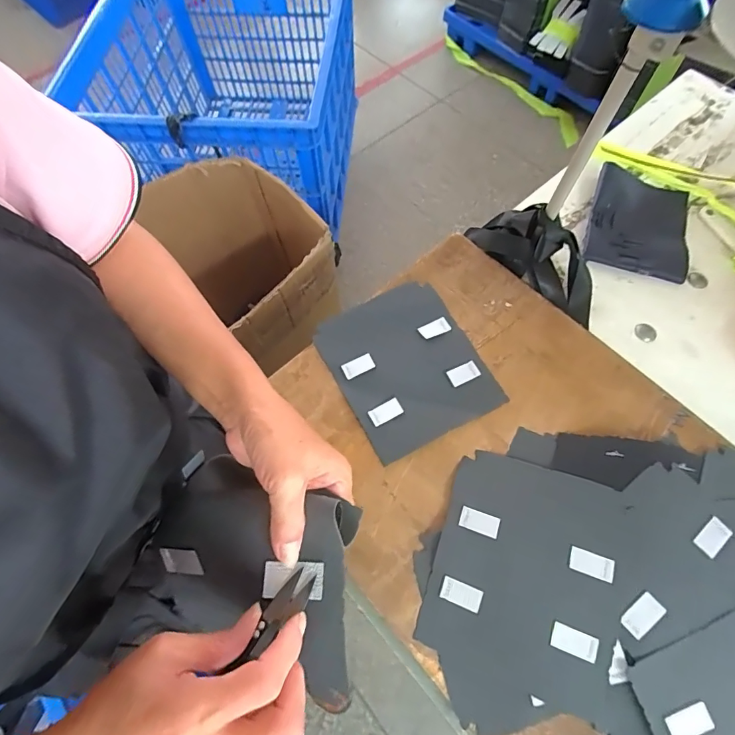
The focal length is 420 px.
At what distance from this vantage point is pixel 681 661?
0.362 meters

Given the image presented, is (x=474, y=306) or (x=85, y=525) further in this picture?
(x=474, y=306)

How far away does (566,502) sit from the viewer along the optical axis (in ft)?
1.384

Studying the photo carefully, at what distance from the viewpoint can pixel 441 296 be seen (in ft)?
1.782

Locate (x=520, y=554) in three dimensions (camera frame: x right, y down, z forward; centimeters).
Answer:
(14.6, 17.9, 40.3)

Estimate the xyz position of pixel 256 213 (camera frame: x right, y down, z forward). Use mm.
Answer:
(-280, -389, 1062)

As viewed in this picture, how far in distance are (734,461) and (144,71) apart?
2.114m

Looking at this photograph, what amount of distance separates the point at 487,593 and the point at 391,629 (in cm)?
9.8

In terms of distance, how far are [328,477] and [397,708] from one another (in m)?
1.077

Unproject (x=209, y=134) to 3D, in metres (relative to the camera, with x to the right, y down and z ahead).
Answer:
(-0.379, -0.561, 1.015)

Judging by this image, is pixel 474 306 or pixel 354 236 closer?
pixel 474 306

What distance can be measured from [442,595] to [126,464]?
1.027ft

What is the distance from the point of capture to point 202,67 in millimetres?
2028

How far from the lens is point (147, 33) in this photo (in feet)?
5.431

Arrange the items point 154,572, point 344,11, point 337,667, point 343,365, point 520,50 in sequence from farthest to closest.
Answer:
point 520,50 > point 344,11 > point 343,365 > point 154,572 > point 337,667

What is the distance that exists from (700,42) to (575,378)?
0.307 meters

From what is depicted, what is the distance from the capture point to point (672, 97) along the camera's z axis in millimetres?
681

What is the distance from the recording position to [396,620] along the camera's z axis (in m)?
0.403

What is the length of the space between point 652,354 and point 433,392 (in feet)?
0.906

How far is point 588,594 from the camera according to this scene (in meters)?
0.384

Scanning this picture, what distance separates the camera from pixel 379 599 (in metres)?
0.411

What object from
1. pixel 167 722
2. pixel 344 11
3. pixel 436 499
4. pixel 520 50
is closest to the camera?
pixel 167 722

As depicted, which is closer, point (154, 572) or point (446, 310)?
point (154, 572)
